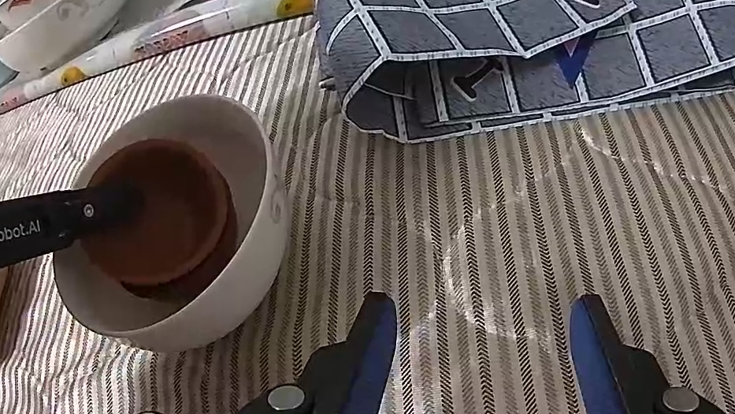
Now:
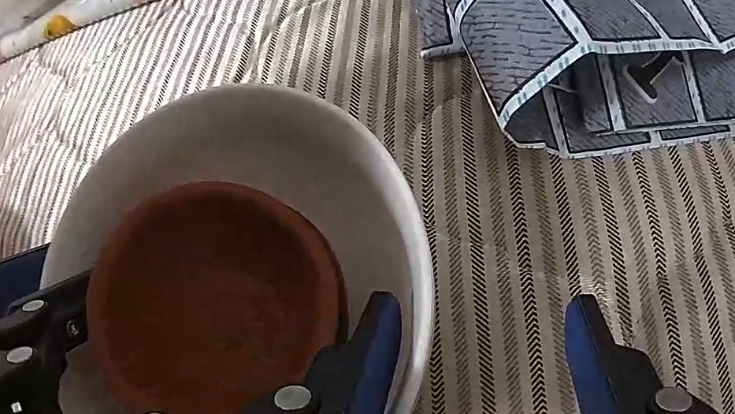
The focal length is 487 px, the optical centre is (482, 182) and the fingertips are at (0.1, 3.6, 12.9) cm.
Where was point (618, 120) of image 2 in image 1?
[443, 114]
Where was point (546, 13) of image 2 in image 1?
[367, 40]
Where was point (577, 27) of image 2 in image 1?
[382, 46]
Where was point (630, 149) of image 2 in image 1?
[455, 135]
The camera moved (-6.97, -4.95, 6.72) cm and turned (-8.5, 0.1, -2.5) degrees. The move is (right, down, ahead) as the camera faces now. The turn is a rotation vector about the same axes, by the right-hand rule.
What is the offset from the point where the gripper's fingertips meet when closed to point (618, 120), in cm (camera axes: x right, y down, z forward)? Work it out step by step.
Match in image 1: (443, 114)
Lens distortion: small
With the camera's turn undone = (443, 114) rotated by (8.5, -0.1, 2.5) degrees = (446, 36)
Disparity in x = 446 - 618 = -172 px
Pixels from centre = 446 - 482 = -36 px
Depth = (focal length * move right - pixels from centre * move ahead) / disparity = (487 * (-6.97) - (-36) * 6.72) / (-172) = (-3394.39 - (-241.92)) / (-172) = -3152.47 / (-172) = 18.3 cm
Right of the camera ≈ 5.3 cm
Down from the camera ≈ -2.4 cm
From the fingertips = (right, down, depth) - fingertips = (5.3, -2.4, 18.3) - (0.1, 3.6, 12.9) = (5.2, -6.0, 5.4) cm
Would closing now pinch that exact spot? no
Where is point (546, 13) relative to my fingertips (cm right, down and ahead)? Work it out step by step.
Match in image 1: (367, 40)
Lens distortion: small
With the camera's turn undone = (367, 40) rotated by (8.5, -0.1, 2.5) degrees = (368, -48)
Disparity in x = 368 - 546 = -178 px
Pixels from centre = 368 - 482 = -114 px
Depth = (focal length * move right - pixels from centre * move ahead) / disparity = (487 * (-6.97) - (-114) * 6.72) / (-178) = (-3394.39 - (-766.08)) / (-178) = -2628.31 / (-178) = 14.8 cm
Right of the camera ≈ 2.0 cm
Down from the camera ≈ -5.4 cm
From the fingertips = (right, down, depth) - fingertips = (2.0, -5.4, 14.8) - (0.1, 3.6, 12.9) = (1.9, -9.0, 1.9) cm
Would closing now pinch that exact spot? no
